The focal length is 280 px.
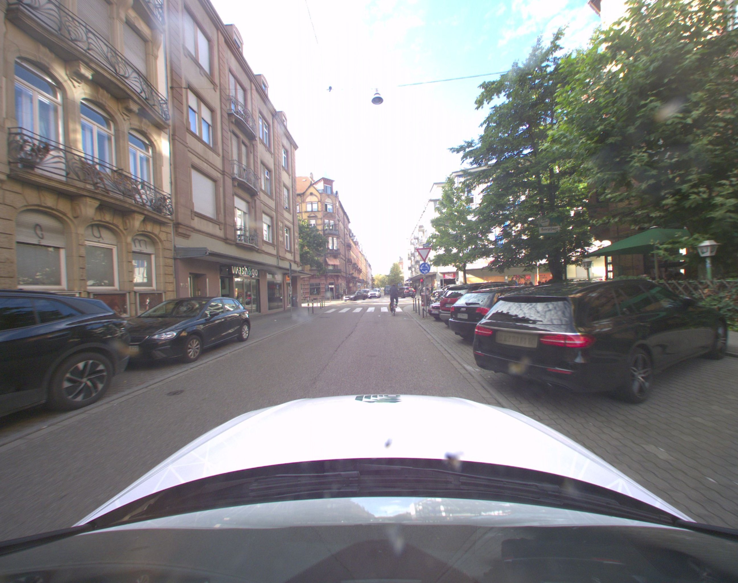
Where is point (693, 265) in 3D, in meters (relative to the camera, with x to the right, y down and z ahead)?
(8.67, -0.65, 7.49)

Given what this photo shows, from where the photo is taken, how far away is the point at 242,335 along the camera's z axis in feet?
28.0

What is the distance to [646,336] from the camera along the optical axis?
18.4 ft

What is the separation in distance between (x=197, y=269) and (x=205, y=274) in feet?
1.72

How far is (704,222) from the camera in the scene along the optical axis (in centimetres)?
746

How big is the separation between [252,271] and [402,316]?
8.94m

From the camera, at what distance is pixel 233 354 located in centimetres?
686

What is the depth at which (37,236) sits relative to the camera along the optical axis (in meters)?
6.79

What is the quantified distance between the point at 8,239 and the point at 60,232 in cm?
131

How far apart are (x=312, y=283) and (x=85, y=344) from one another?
4906cm

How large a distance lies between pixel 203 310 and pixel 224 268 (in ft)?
20.3

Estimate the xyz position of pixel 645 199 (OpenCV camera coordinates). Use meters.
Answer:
(7.55, -2.48, 7.68)

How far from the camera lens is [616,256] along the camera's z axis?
1396 centimetres

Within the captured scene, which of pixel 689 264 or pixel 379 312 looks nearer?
pixel 689 264

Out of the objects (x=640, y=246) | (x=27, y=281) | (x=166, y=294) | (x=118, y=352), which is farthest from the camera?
(x=640, y=246)

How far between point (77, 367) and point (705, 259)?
13568 mm

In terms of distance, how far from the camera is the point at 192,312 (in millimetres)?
7876

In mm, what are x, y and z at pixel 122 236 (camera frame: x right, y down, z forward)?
(-8054, -1677, 8853)

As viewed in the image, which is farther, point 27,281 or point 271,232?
point 271,232

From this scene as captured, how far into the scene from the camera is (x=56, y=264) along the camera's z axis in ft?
23.8

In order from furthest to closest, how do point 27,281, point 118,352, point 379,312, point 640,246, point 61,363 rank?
point 379,312
point 640,246
point 27,281
point 118,352
point 61,363

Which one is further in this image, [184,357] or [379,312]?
[379,312]

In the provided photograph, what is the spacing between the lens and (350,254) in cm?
7030
